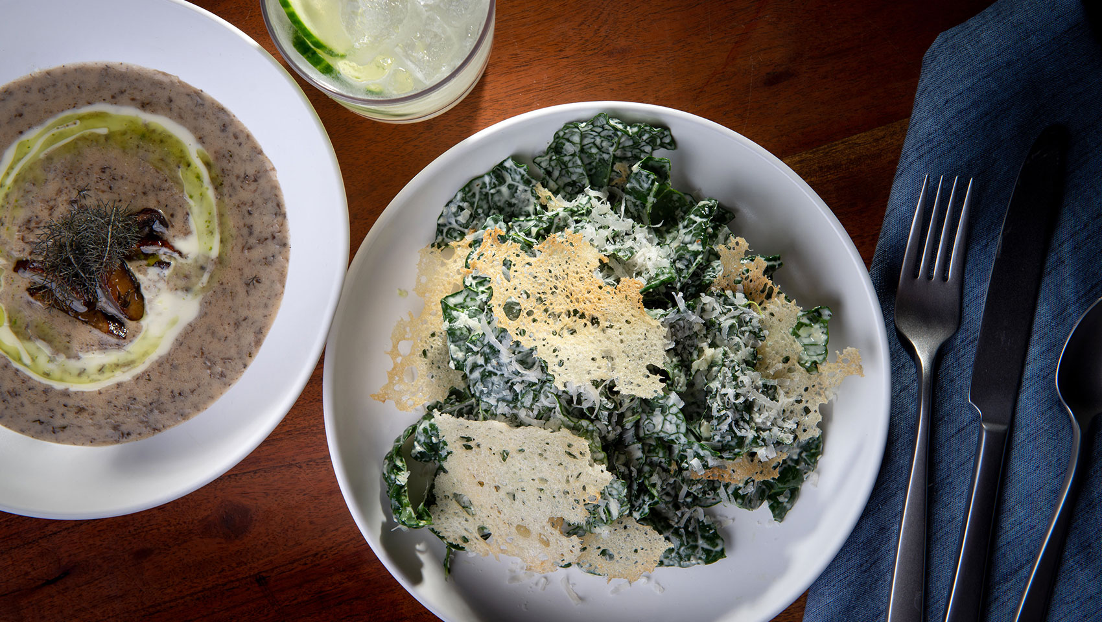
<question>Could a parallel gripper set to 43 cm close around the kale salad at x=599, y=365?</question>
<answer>Yes</answer>
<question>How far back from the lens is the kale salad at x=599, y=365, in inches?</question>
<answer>Approximately 10.3 in</answer>
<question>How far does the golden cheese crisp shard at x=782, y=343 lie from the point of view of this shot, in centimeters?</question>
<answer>Approximately 27.9 cm</answer>
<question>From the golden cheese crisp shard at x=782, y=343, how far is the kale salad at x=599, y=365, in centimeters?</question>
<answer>Approximately 7.3 cm</answer>
